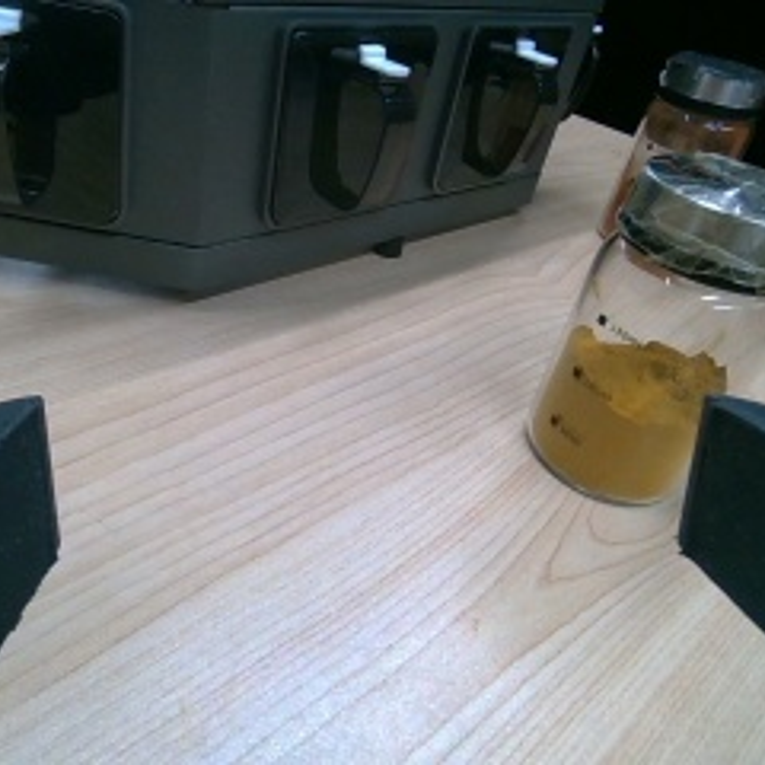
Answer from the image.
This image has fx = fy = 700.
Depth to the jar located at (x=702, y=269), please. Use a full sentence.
In camera coordinates, the jar located at (x=702, y=269) has a depth of 19.5cm.
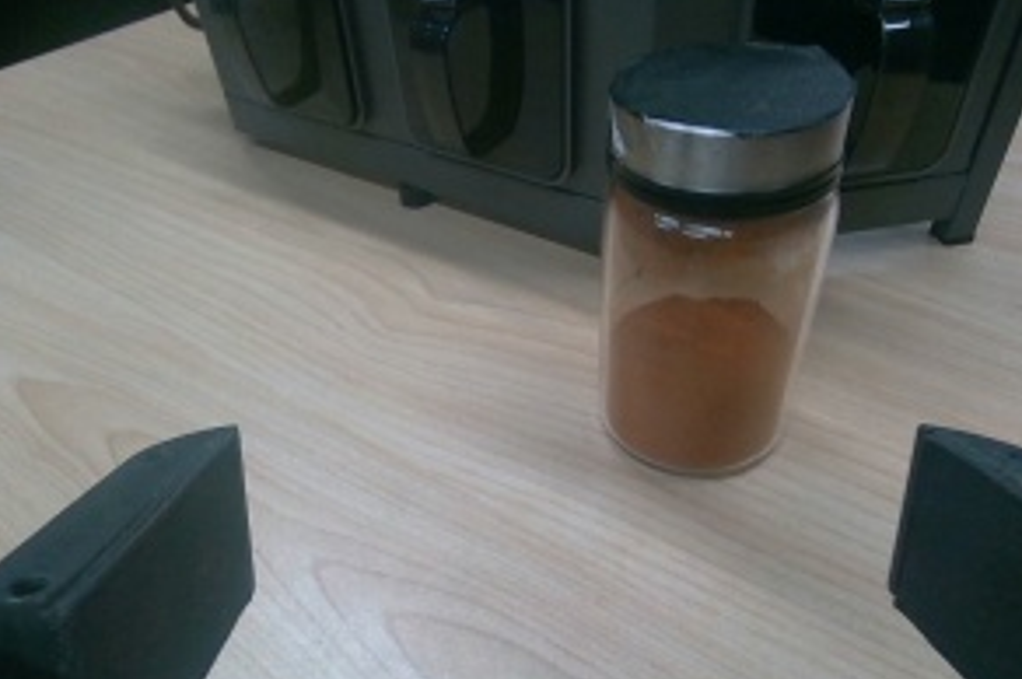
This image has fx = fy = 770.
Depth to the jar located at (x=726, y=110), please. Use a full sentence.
In camera coordinates, the jar located at (x=726, y=110) has a depth of 17.0cm.
